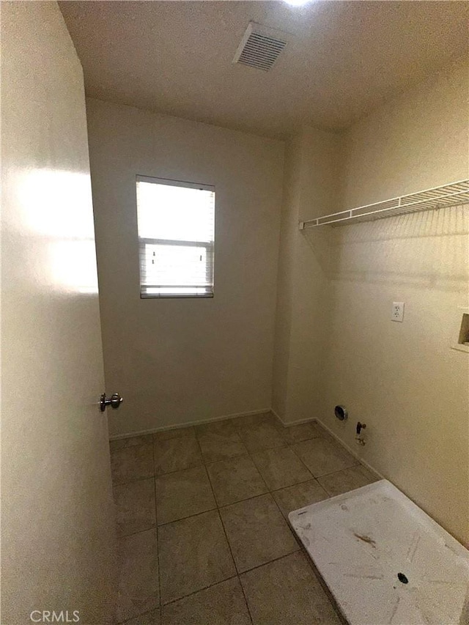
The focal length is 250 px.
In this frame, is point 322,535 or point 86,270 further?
point 322,535

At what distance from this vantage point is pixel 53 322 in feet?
1.82

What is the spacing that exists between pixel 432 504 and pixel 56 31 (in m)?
2.51

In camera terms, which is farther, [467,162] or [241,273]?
[241,273]

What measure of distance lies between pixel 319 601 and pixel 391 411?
1068mm

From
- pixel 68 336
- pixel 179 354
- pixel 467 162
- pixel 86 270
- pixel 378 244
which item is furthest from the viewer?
pixel 179 354

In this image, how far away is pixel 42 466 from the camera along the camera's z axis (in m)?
0.47

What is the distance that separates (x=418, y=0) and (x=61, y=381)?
1.87m

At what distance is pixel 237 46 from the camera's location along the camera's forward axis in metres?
1.25

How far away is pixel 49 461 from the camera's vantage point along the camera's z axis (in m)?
0.50

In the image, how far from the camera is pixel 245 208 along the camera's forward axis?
2.15 m

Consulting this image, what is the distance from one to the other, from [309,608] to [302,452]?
973 mm

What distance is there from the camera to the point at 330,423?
7.38ft

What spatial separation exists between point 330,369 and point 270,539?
4.30 feet

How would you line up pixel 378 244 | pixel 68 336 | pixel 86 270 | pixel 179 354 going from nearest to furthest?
pixel 68 336 < pixel 86 270 < pixel 378 244 < pixel 179 354

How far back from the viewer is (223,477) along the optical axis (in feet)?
5.79

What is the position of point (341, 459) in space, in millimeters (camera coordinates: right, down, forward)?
(834, 1144, 1940)

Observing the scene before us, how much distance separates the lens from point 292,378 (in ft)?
7.54

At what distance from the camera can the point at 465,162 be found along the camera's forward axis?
1.25m

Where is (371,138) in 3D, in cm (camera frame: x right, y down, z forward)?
(96, -122, 175)

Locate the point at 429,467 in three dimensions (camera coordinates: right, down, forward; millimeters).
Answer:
(1128, 901, 1449)

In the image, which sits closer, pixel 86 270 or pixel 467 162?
pixel 86 270

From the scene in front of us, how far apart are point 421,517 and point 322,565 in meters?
0.68
